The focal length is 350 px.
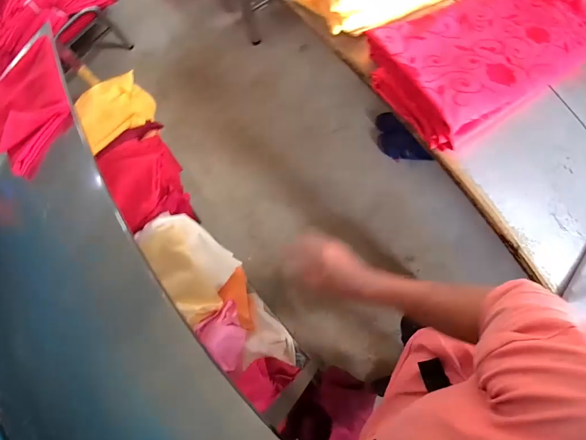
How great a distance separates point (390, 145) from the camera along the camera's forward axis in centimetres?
136.8

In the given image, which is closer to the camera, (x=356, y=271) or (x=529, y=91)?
(x=356, y=271)

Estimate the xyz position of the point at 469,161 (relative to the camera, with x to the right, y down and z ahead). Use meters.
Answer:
(0.345, -0.119, 0.624)

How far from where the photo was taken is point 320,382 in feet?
3.61

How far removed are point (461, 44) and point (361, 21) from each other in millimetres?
234

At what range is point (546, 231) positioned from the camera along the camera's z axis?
1.913ft

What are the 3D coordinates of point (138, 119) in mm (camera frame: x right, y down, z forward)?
(-653, -409, 1313)

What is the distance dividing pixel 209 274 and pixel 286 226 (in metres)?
0.43

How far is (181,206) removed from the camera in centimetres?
121.2

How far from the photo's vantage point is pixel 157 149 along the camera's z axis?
129.1cm

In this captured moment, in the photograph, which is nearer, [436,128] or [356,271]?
[356,271]

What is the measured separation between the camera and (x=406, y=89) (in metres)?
0.65

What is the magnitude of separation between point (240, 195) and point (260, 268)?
0.33 metres

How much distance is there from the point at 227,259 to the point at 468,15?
3.347 ft

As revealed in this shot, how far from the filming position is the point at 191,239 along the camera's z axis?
110.0 cm

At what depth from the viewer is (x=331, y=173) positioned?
4.589 feet

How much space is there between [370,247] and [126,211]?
35.88 inches

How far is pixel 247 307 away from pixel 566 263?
944 millimetres

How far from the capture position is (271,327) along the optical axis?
1.15 m

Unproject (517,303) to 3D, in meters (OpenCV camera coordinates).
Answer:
(0.199, 0.076, 0.261)
